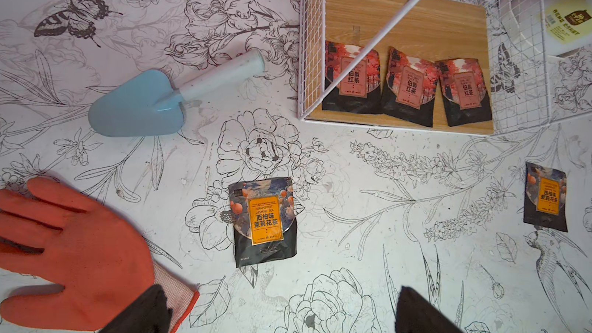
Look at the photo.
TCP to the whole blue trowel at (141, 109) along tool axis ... 21.3 centimetres
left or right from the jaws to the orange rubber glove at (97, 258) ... left
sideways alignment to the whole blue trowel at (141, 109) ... 16.1 centimetres to the left
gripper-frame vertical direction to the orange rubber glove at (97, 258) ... down
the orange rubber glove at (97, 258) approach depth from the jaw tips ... 12.3 centimetres
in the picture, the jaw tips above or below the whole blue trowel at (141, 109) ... below
